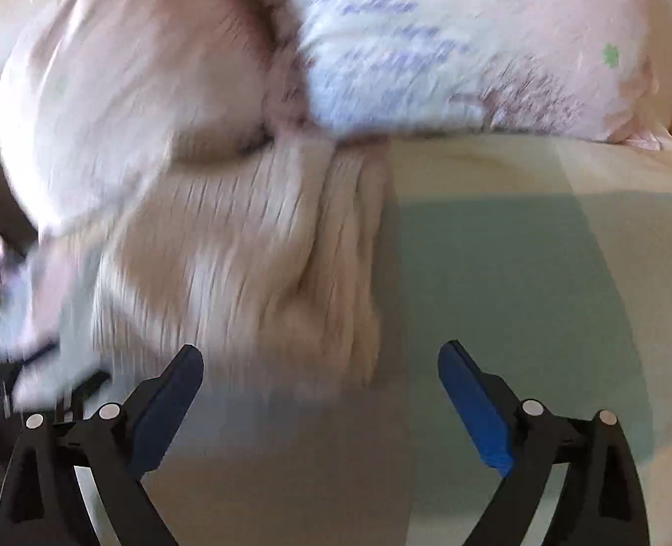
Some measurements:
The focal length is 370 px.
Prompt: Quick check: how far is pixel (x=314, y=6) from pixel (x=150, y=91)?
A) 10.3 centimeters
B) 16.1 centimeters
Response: B

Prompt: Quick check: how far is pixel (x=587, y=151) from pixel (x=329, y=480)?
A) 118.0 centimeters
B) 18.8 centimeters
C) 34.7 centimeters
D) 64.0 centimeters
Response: C

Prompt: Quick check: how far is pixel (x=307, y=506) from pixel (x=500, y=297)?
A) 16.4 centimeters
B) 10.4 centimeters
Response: A

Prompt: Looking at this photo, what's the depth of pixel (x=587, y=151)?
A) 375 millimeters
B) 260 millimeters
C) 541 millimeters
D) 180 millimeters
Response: B

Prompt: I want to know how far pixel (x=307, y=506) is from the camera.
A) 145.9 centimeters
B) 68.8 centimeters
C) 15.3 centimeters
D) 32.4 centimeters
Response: C

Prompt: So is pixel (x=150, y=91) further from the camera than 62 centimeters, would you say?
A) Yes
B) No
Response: B

